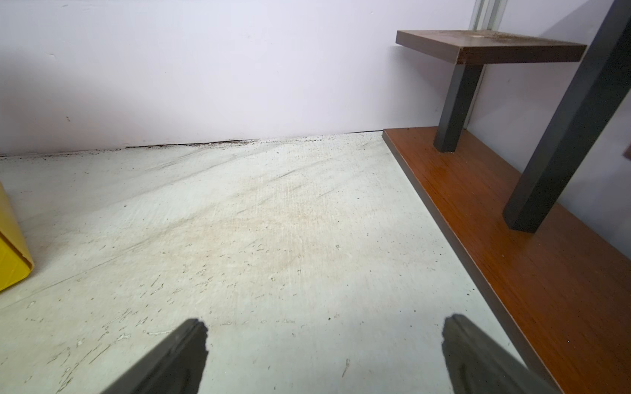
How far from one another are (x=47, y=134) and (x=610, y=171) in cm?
75.0

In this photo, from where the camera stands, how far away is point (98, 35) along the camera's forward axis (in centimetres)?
34.5

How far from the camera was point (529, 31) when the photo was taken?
0.317 m

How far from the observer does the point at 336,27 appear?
368 millimetres

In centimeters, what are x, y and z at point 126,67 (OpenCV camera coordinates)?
(-27.7, -17.7, 36.9)

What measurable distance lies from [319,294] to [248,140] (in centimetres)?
31.2

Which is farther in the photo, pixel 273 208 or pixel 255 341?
pixel 273 208

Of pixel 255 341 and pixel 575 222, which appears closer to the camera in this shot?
pixel 255 341

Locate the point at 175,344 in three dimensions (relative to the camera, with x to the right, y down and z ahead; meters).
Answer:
(-0.044, 0.043, 0.083)

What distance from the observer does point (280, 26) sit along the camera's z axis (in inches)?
14.22

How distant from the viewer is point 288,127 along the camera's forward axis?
45.0cm

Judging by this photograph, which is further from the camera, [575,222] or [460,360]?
[575,222]

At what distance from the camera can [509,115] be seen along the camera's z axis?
1.187 feet

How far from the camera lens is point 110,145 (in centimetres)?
43.2

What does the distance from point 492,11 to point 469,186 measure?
261 mm

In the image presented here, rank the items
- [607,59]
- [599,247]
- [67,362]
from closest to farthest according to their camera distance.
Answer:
[607,59]
[67,362]
[599,247]

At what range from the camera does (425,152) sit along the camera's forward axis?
387mm

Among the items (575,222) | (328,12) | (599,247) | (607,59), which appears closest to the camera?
(607,59)

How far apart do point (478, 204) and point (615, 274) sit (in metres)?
0.120

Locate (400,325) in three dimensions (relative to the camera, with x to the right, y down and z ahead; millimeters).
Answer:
(70, 98, 208)

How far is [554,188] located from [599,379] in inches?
5.39

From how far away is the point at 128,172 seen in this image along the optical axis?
1.259ft

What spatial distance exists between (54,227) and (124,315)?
0.565ft
